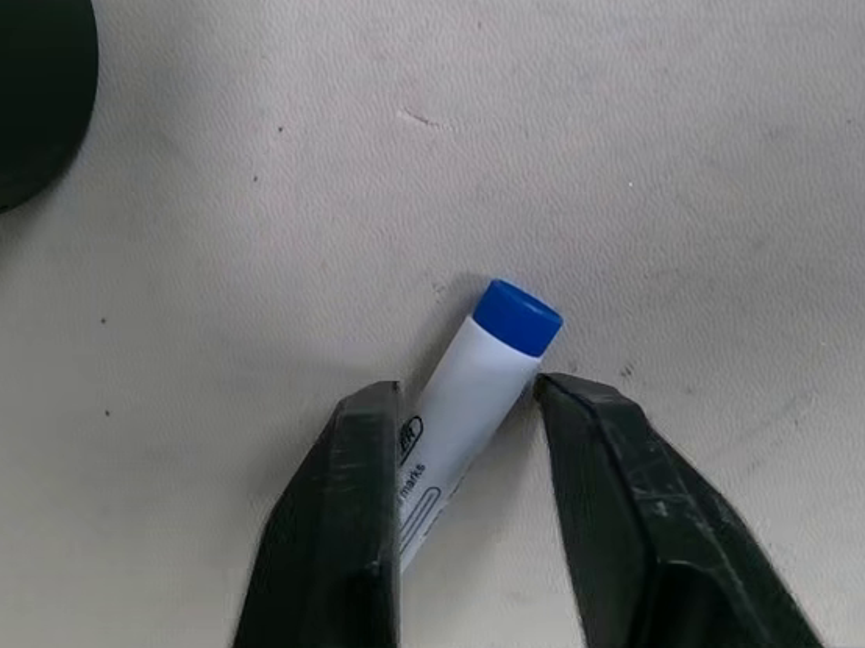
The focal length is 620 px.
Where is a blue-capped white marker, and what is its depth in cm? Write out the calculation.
Position in the image: (473, 389)
Edge pixels: (416, 402), (486, 444)
Apparent size = √((486 − 416)² + (444 − 402)²) = 82 px
Real size ≈ 1.3 cm
Depth = focal length × real size ÷ apparent size = 620 × 1.3 ÷ 82 = 9.8 cm
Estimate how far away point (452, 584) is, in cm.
11.8
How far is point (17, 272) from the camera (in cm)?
10.9
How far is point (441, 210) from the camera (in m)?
0.102
